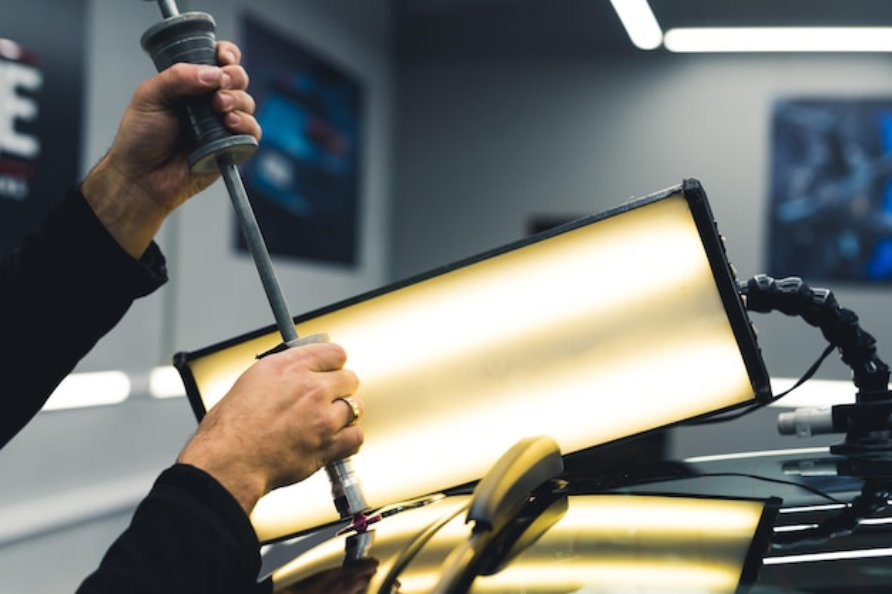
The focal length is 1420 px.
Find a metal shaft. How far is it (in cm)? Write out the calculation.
Pixel: (288, 332)
Endpoints: (223, 155), (359, 532)
Apparent size = sqrt((359 - 223)^2 + (532 - 155)^2) = 401 px
True size: about 33.2 cm
Depth = focal length * true size / apparent size = 1420 * 33.2 / 401 = 117.6 cm
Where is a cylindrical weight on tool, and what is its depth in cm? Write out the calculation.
Pixel: (198, 110)
Endpoints: (173, 16), (218, 170)
Apparent size = sqrt((218 - 173)^2 + (170 - 16)^2) = 160 px
True size: about 13.8 cm
Depth = focal length * true size / apparent size = 1420 * 13.8 / 160 = 122.5 cm
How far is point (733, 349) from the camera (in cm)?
119.1
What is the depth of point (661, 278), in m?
1.200
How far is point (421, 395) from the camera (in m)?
1.255
